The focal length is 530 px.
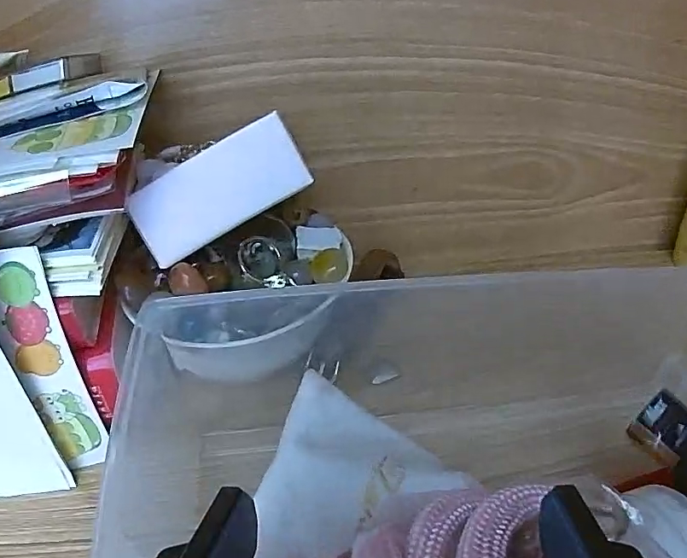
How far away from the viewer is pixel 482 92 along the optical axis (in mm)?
274

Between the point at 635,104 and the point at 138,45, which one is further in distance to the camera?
the point at 635,104

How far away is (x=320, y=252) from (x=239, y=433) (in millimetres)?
89

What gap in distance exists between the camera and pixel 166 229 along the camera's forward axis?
205 millimetres

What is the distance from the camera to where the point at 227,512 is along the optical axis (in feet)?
0.321

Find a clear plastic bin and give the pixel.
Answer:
[418, 323]

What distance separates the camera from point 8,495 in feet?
0.641

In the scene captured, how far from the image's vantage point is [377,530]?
0.116m

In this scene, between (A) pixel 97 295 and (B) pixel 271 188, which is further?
(B) pixel 271 188

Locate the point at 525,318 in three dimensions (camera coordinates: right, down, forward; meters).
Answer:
(0.074, 0.015, 0.205)

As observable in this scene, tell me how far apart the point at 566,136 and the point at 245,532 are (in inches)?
11.39

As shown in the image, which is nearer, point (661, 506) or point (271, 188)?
point (661, 506)

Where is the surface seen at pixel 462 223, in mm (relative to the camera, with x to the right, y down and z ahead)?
(72, -36, 319)

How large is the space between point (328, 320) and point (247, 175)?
0.065 meters

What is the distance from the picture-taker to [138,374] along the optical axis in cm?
15.7

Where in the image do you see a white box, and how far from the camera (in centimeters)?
(222, 187), 20.2 centimeters

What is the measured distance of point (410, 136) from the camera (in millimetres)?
282

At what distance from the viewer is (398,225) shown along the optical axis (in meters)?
0.312

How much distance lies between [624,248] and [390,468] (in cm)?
29.6
